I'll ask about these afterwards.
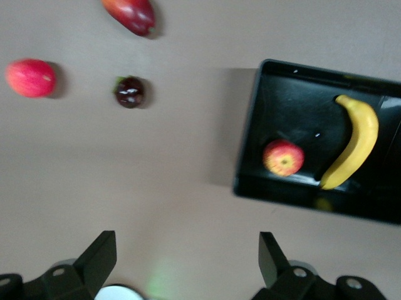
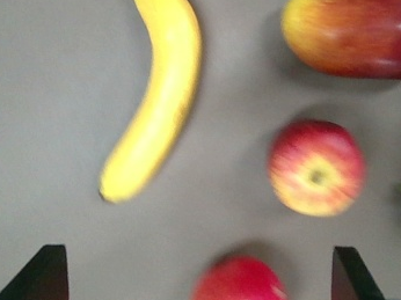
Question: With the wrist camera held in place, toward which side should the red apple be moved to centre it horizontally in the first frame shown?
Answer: Left.

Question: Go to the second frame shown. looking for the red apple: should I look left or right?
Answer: Right.

